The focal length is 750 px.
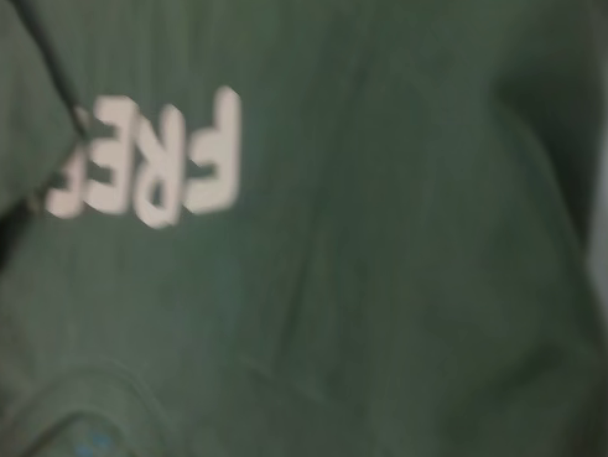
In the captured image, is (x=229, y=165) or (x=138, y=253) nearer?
(x=229, y=165)

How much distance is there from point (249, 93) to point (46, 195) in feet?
0.539

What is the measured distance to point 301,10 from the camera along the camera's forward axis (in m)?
0.273

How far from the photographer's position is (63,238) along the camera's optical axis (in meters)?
0.391

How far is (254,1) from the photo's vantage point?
0.957 ft

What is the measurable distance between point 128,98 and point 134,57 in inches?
0.74

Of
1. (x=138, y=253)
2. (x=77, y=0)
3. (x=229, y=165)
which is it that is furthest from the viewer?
(x=77, y=0)

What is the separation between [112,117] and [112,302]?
0.289ft

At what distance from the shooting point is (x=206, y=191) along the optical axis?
0.308 metres

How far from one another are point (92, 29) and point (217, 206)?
0.451 ft

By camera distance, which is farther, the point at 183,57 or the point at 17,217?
the point at 17,217

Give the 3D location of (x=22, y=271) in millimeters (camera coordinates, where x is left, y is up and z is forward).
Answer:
(154, -24, 422)

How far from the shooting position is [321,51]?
10.43 inches

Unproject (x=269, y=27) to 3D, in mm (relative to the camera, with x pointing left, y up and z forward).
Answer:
(13, 75, 284)

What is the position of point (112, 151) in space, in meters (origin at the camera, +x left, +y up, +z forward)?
(0.090, 0.036, 0.361)

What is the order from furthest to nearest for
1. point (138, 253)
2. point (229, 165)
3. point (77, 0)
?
1. point (77, 0)
2. point (138, 253)
3. point (229, 165)

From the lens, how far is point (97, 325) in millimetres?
367

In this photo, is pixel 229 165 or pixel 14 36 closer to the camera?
pixel 229 165

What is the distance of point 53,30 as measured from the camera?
0.406 meters

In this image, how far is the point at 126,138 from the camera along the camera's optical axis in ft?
1.160

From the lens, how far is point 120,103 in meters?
0.360

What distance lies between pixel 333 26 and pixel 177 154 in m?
0.097

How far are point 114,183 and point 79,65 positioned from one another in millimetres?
73
